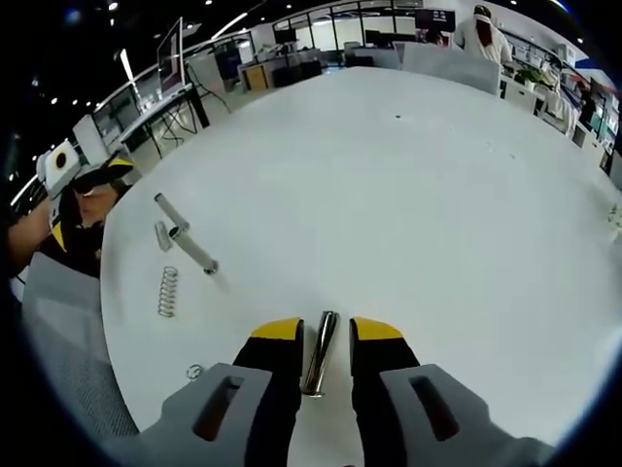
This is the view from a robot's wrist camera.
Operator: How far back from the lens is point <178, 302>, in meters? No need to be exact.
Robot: About 0.16 m.
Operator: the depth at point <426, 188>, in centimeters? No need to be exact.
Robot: About 19 cm.
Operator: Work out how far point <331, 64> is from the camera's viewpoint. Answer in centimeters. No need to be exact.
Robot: About 402 cm.
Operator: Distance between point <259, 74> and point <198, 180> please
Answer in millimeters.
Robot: About 5030 mm.
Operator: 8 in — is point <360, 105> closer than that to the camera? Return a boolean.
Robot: False
